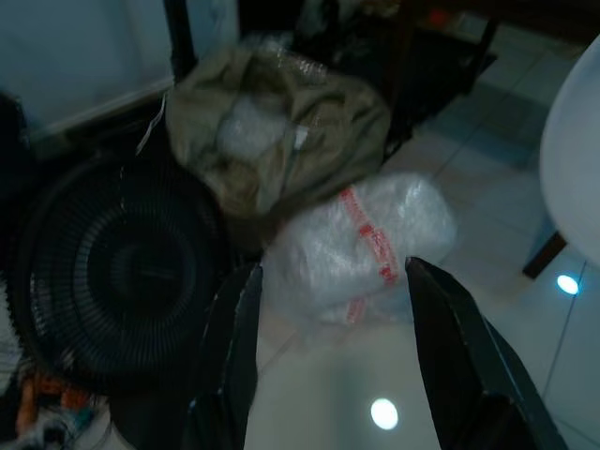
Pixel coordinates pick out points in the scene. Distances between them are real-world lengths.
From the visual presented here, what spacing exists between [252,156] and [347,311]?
423 millimetres

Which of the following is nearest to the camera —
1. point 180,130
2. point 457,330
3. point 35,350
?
point 457,330

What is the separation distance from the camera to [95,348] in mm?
498

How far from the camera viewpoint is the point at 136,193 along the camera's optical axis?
0.543m

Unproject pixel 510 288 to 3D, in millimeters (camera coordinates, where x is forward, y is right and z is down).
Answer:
(1106, 599, 190)

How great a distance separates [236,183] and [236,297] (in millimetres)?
673

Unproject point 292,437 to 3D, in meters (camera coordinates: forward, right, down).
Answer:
(0.811, -0.026, 0.458)

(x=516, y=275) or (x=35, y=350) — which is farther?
(x=516, y=275)

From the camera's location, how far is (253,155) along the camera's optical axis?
83.5 centimetres

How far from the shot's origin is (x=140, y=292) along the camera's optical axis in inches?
21.78

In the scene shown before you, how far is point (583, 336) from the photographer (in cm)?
100.8

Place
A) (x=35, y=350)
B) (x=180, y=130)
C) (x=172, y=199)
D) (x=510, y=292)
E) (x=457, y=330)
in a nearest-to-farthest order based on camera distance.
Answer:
(x=457, y=330)
(x=35, y=350)
(x=172, y=199)
(x=180, y=130)
(x=510, y=292)

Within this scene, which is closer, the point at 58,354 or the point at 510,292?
the point at 58,354

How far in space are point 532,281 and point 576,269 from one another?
0.521 feet

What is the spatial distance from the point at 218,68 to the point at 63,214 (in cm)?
56.8

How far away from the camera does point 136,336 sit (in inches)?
21.48

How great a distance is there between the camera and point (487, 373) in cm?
6.9

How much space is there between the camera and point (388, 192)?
2.981 ft

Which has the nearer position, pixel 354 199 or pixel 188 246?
pixel 188 246

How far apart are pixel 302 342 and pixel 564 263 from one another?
855 millimetres

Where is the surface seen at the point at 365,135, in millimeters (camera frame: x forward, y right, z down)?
(956, 152, -219)

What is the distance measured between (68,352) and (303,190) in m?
0.524

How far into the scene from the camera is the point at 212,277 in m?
0.661
